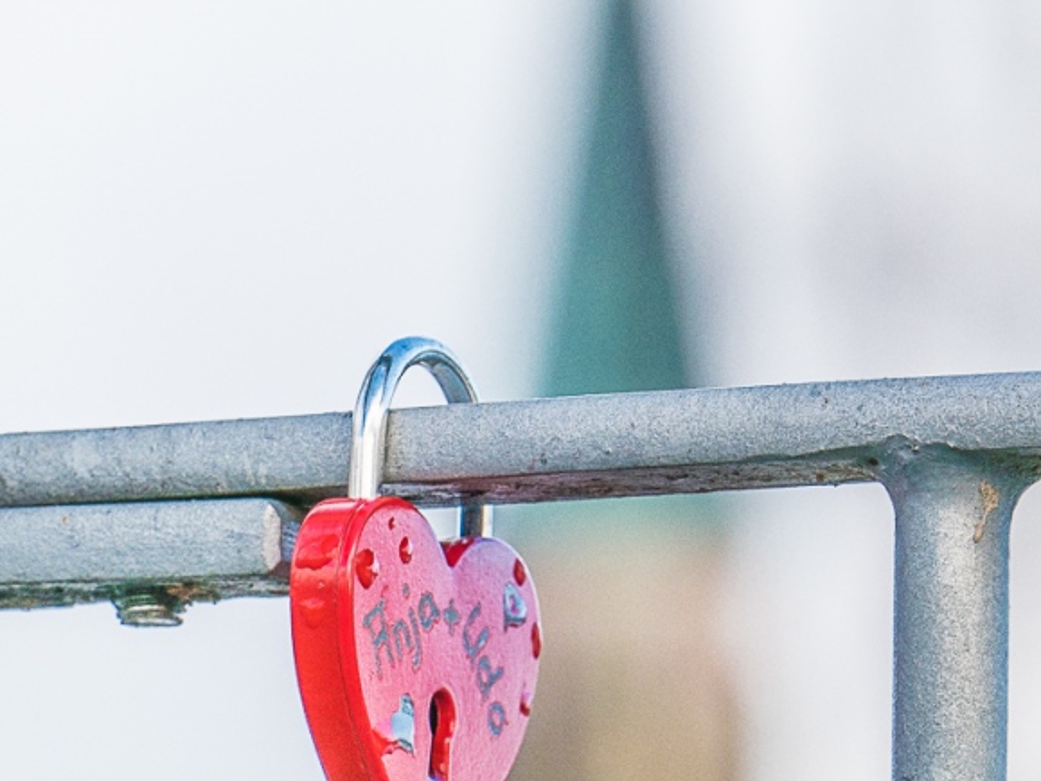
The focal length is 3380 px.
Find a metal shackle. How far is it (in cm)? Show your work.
Pixel: (380, 418)
Opposite edges: (398, 339), (461, 533)
Size in pixels = √((461 - 398)² + (533 - 339)²) = 204 px
Actual size ≈ 2.7 cm
Depth = focal length · actual size / size in pixels = 3380 · 2.7 / 204 = 44.7 cm
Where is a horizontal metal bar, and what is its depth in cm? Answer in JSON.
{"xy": [92, 549], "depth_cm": 45.9}
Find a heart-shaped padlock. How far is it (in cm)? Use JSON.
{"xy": [412, 646], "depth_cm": 46.5}
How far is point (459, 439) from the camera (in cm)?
45.0
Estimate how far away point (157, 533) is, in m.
0.456
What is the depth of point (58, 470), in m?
0.466
